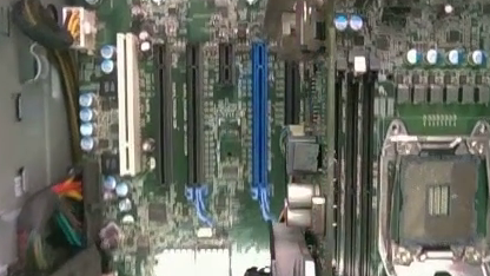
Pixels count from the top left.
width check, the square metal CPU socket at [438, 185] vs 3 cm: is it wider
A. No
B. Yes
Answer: B. Yes
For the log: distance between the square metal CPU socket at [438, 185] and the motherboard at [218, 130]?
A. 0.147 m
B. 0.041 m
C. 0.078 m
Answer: A. 0.147 m
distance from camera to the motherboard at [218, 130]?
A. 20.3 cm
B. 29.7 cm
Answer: B. 29.7 cm
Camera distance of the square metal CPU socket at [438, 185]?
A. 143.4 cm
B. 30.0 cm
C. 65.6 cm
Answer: B. 30.0 cm
